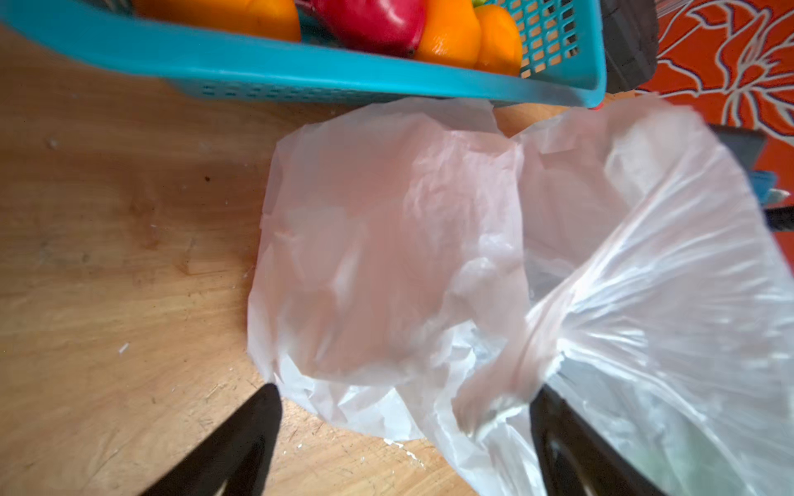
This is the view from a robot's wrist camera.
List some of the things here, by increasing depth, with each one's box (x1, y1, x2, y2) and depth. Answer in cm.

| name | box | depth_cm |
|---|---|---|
| red vegetable | [309, 0, 426, 56] | 16.7 |
| blue plastic basket | [0, 0, 606, 107] | 25.2 |

